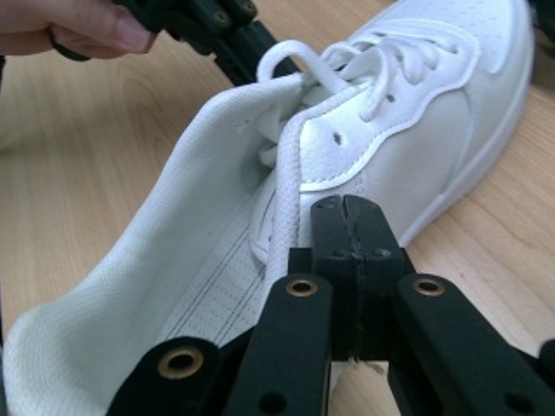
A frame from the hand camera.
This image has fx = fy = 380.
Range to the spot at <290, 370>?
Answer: 5 cm
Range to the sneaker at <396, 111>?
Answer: 15 cm
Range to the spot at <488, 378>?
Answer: 5 cm
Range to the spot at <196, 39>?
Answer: 17 cm
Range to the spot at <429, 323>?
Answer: 6 cm
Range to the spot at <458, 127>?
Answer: 16 cm
